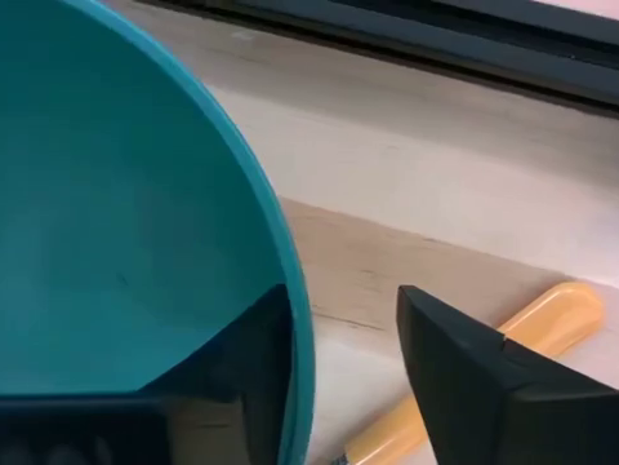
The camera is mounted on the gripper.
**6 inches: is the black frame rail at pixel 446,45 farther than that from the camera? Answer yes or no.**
no

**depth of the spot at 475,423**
It's 2.7 inches away.

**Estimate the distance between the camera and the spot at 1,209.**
Close to 5.3 inches.

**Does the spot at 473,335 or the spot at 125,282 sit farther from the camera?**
The spot at 125,282, it's more distant.

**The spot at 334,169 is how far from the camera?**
Approximately 5.8 inches.

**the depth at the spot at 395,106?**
Somewhere near 5.7 inches.

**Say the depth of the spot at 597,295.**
Close to 5.5 inches.

